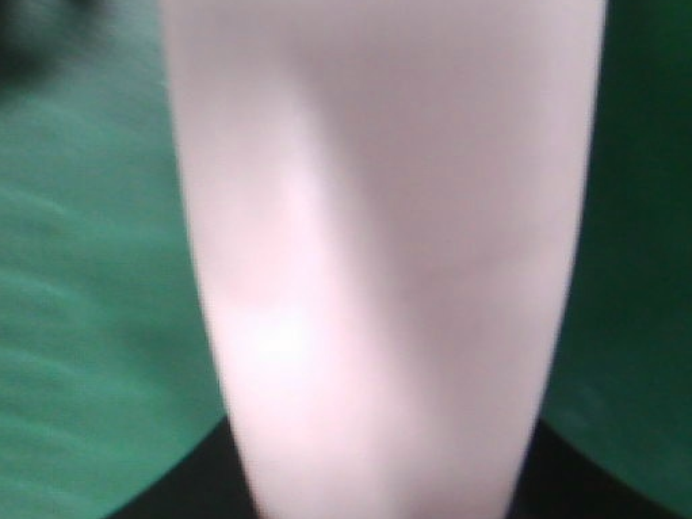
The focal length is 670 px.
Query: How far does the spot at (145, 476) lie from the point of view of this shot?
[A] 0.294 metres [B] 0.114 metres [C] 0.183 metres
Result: C
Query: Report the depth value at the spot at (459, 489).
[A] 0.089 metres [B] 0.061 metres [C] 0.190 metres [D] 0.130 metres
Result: A
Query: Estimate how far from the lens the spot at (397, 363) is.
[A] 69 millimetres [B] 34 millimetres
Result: A
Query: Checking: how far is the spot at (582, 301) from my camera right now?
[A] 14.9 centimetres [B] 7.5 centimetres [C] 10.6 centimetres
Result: A
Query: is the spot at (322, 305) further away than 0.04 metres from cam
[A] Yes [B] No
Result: A
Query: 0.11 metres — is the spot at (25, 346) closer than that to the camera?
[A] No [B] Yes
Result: A
